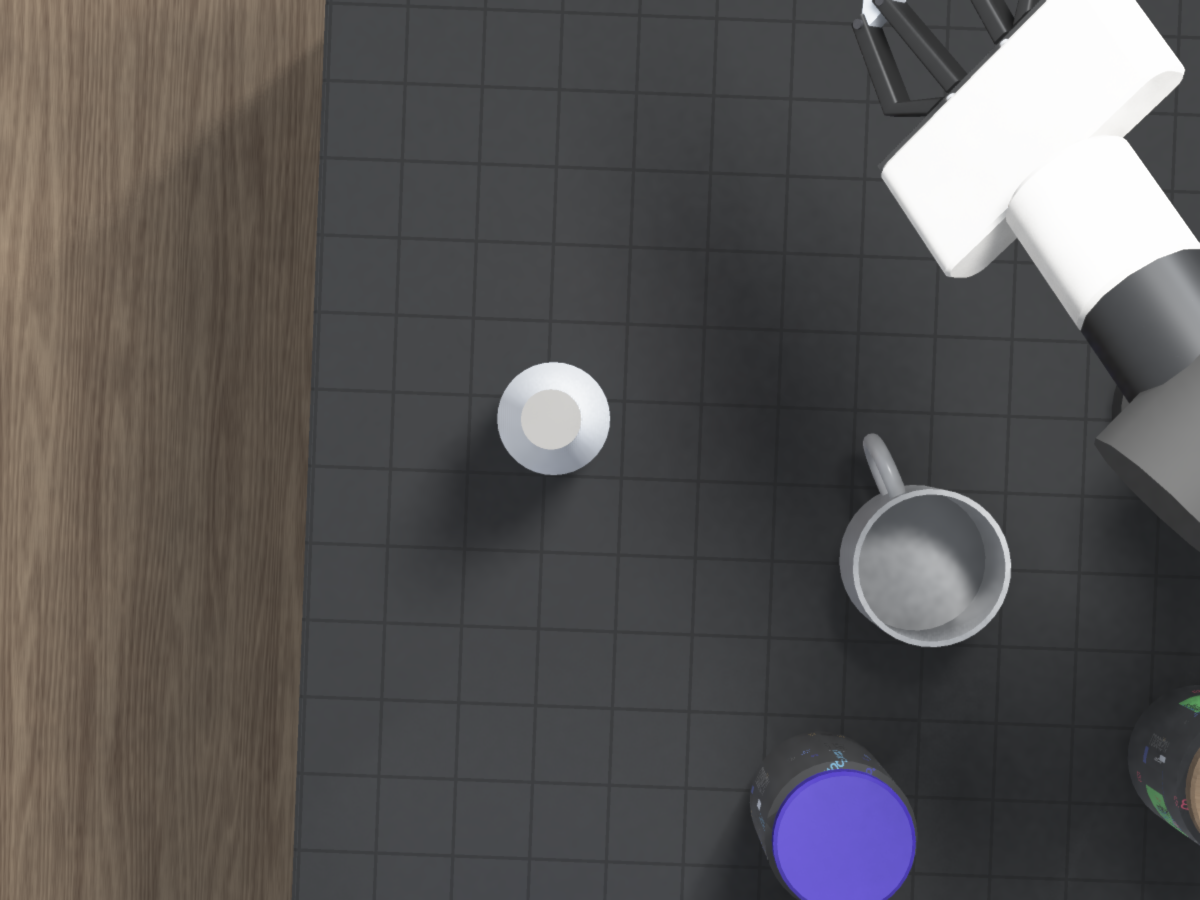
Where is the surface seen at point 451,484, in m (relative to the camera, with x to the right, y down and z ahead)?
(-0.087, 0.020, 1.515)

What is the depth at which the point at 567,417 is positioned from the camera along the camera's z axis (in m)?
1.283

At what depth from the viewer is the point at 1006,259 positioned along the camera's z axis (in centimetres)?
151.4

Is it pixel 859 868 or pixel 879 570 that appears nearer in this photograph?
pixel 859 868

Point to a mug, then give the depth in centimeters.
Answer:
(922, 559), 151.3 centimeters

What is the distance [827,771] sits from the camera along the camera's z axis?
137.4 centimetres

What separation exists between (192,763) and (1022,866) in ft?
3.488

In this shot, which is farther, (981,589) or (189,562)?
(189,562)

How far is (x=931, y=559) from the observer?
4.963 ft

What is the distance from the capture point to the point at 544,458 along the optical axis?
1352 mm

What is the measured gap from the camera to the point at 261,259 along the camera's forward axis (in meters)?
2.373

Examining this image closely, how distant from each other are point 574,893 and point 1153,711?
0.353 meters

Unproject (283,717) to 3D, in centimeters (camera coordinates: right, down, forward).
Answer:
(-29.1, 24.6, 237.9)

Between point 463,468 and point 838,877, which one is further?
point 463,468

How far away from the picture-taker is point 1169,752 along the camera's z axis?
4.650ft

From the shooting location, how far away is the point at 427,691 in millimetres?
1516

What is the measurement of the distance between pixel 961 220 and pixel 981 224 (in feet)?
0.034

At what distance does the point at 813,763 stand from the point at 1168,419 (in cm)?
44.2
